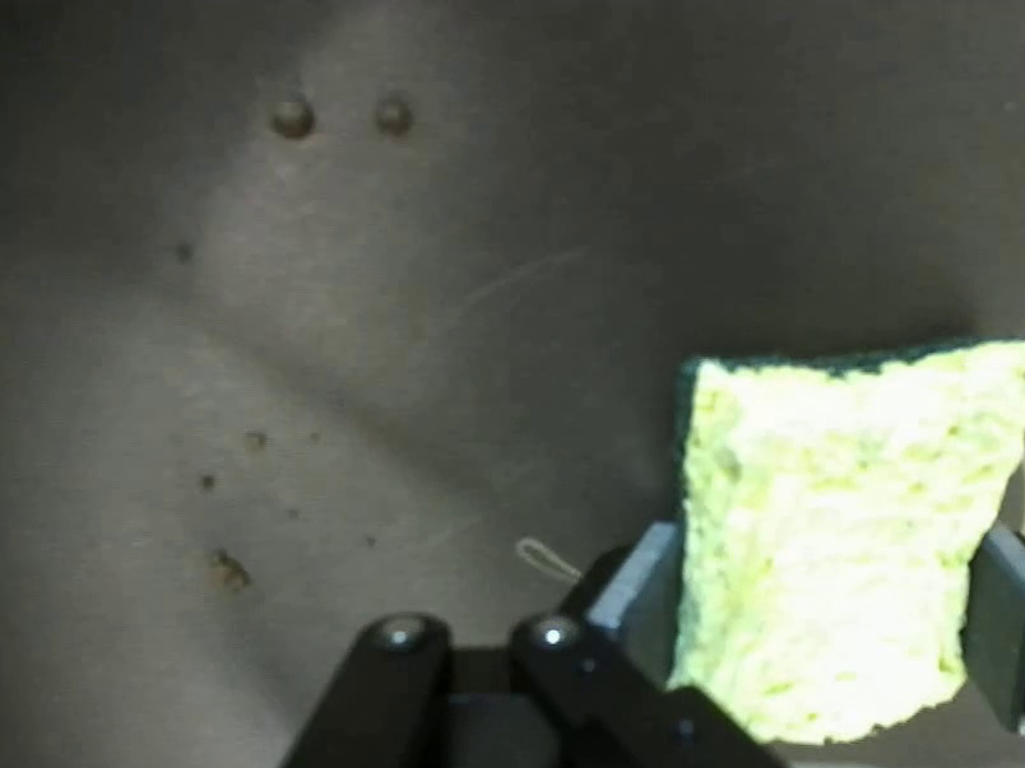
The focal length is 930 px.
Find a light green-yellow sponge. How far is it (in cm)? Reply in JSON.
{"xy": [850, 466], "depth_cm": 13.6}
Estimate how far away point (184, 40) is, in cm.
11.9
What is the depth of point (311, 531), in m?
0.16
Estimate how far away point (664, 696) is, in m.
0.10
